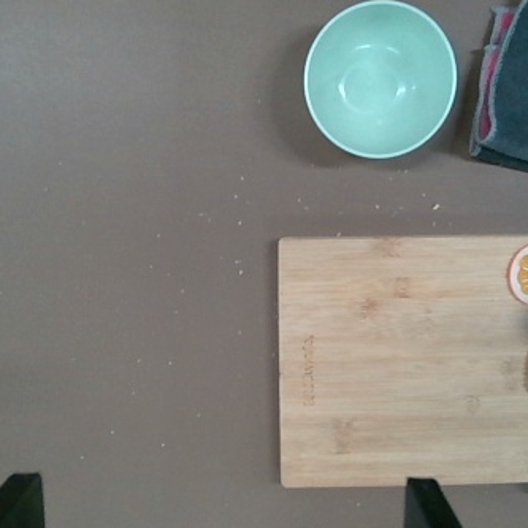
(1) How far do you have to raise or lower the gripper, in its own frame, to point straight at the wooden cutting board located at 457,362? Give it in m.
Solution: down 0.071
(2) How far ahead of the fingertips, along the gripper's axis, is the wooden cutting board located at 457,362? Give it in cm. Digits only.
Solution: 38.8
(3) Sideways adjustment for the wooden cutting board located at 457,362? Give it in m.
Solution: right 0.185
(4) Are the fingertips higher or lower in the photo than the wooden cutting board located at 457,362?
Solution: lower
